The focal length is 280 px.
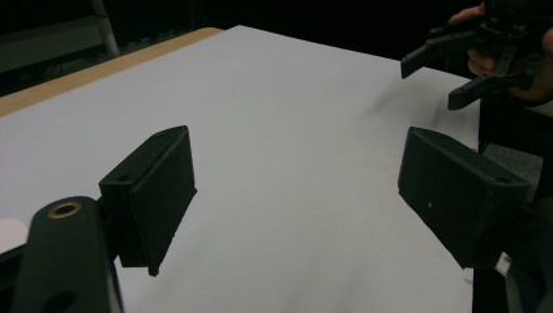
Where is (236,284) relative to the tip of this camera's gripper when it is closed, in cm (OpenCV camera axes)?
(-3.3, 9.5, 9.1)

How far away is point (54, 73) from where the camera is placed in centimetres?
182.1

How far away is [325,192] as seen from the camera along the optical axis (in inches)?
10.64

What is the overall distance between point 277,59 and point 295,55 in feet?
0.136

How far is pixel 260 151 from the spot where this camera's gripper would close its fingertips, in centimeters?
20.6

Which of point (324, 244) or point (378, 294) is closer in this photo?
point (378, 294)

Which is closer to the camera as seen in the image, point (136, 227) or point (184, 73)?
point (136, 227)

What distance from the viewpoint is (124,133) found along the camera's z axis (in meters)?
0.329

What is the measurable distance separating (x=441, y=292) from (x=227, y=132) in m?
0.257

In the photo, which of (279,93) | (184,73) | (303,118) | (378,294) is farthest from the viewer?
(184,73)

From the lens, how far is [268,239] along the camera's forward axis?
22.8 cm

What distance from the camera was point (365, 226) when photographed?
0.241m

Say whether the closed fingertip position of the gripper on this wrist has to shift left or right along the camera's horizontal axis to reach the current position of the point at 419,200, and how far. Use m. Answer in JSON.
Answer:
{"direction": "right", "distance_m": 0.043}

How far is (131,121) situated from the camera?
348 mm

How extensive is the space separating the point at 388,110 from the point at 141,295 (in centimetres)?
35.7

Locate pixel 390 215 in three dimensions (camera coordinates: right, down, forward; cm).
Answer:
(10.1, 5.2, 25.1)

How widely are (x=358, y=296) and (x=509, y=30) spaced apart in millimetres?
309

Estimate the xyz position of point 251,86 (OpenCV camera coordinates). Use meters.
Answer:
(-0.039, -0.107, 0.432)

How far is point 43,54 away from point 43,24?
15.4cm

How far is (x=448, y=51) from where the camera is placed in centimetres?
32.5

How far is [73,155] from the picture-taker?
296 mm

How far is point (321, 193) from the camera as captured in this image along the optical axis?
0.268 m

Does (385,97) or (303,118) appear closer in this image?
(303,118)

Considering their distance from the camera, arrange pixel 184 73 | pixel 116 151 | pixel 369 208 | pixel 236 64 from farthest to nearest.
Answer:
pixel 236 64, pixel 184 73, pixel 116 151, pixel 369 208

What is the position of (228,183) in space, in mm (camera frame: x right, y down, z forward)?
(-46, 26, 275)

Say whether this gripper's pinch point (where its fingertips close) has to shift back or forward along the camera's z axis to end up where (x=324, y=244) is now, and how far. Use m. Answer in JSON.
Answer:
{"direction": "forward", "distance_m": 0.118}

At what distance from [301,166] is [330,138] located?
6.2cm
